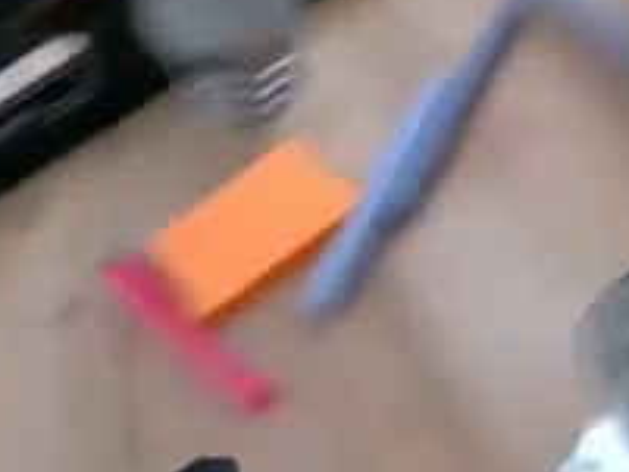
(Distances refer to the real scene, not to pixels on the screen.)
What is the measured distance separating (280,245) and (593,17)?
0.526 feet

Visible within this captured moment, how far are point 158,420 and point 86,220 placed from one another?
0.169m

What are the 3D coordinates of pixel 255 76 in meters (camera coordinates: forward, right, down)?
(0.199, -0.011, -0.030)

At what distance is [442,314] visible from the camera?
0.334m

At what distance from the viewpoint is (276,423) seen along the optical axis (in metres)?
0.331

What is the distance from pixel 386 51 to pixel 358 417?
0.224 metres

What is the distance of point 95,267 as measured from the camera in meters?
0.466

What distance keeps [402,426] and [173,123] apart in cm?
28.0

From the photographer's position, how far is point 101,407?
1.262 ft

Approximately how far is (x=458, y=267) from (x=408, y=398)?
0.185 feet

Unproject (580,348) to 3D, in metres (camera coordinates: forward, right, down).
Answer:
(0.294, 0.078, 0.033)

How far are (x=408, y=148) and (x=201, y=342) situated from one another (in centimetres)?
10.9

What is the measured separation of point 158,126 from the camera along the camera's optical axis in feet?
1.791

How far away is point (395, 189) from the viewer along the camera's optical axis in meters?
0.383

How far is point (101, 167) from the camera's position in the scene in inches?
21.40

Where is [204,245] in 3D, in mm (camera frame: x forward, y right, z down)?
(420, -44, 5)

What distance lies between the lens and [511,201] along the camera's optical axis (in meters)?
0.362

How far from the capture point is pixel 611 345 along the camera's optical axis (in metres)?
0.188
